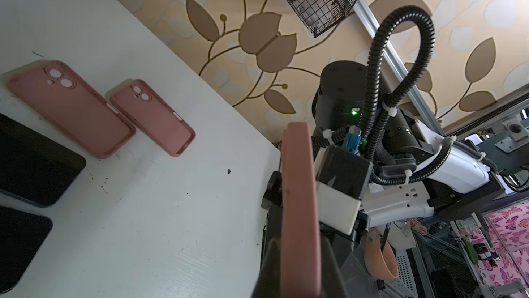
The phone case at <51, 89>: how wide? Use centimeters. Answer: 8 cm
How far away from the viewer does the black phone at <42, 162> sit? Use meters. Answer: 0.30 m
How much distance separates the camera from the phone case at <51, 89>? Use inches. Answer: 14 in
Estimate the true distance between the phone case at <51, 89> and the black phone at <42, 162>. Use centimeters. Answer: 11 cm
